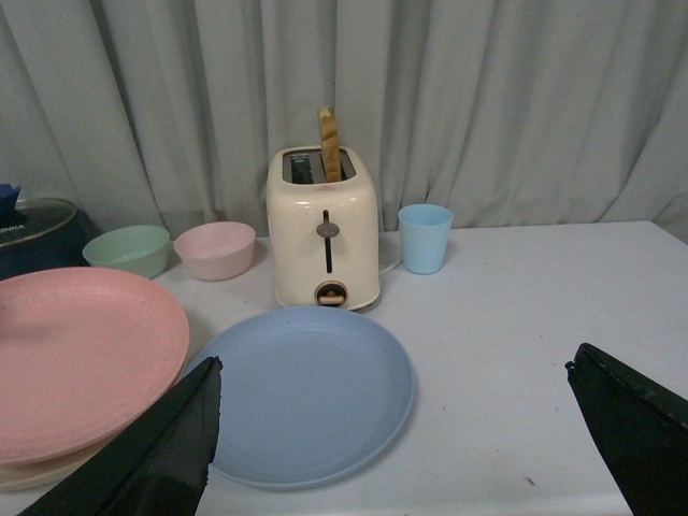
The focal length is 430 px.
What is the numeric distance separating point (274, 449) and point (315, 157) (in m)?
0.383

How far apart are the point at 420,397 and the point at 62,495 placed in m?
0.395

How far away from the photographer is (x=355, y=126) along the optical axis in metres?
0.611

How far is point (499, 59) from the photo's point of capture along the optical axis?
0.584 meters

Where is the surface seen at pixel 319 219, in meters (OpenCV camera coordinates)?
(-0.027, -0.047, 0.466)

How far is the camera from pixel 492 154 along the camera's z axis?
2.177 ft

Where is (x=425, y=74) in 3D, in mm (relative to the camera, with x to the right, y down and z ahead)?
(110, -258, 582)

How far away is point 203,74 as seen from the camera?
0.584m

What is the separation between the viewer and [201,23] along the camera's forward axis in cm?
53.1

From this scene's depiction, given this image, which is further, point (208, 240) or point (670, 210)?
point (670, 210)

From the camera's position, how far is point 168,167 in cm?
65.4

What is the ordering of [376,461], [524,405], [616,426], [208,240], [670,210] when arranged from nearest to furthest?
[616,426]
[376,461]
[524,405]
[208,240]
[670,210]

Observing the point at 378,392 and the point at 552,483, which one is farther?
the point at 378,392

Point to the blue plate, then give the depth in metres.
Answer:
[306,392], 0.430 metres

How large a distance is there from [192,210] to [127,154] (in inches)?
4.97

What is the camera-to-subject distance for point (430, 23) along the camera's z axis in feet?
1.791

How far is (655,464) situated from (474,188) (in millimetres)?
662

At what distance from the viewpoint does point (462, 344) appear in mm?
492
